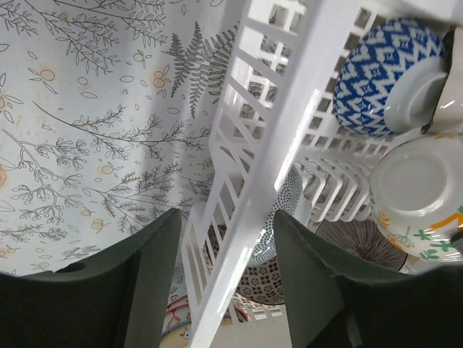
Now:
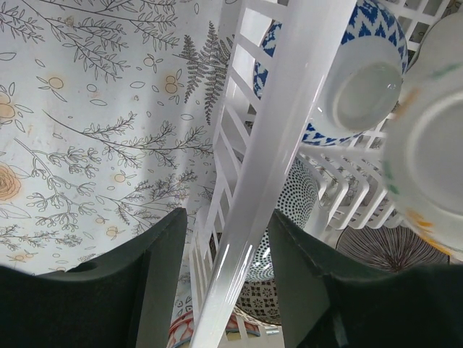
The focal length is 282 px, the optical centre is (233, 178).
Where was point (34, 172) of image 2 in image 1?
[21, 164]
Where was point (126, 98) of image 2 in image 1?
[116, 91]
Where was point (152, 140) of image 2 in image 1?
[139, 132]
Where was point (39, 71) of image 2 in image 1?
[31, 63]
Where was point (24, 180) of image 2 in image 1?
[11, 172]
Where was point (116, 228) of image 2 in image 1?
[101, 221]
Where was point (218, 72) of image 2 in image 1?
[202, 69]
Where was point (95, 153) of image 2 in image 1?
[83, 145]
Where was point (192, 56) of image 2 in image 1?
[178, 53]
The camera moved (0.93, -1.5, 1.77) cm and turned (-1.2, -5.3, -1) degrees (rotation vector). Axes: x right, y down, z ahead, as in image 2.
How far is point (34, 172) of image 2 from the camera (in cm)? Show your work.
Same point in image 1: (21, 164)
Lens distortion: small
Corrected for the turn = (21, 164) rotated by (1.2, 5.3, 1) degrees = (59, 156)
Disparity in x = 59 - 34 = 25 px
Pixels from centre = 59 - 233 = -174 px
Depth = (focal length × move right - pixels from centre × move ahead) / disparity = (282 × 0.93 - (-174) × 1.77) / 25 = (262.26 - (-307.98)) / 25 = 570.24 / 25 = 22.8 cm
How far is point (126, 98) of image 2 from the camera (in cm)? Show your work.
Same point in image 1: (116, 91)
Lens distortion: small
Corrected for the turn = (116, 91) rotated by (1.2, 5.3, 1) degrees = (146, 86)
Disparity in x = 146 - 126 = 20 px
Pixels from centre = 146 - 233 = -87 px
Depth = (focal length × move right - pixels from centre × move ahead) / disparity = (282 × 0.93 - (-87) × 1.77) / 20 = (262.26 - (-153.99)) / 20 = 416.25 / 20 = 20.8 cm
